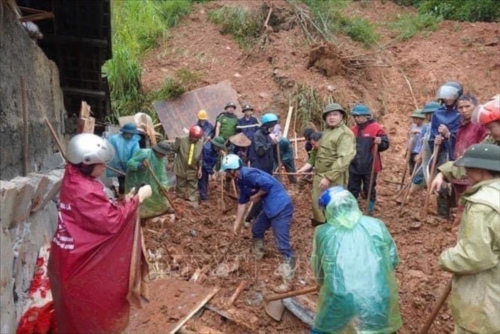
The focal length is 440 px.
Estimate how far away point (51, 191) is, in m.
4.473
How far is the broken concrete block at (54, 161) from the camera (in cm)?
575.4
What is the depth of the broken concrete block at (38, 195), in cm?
405.1
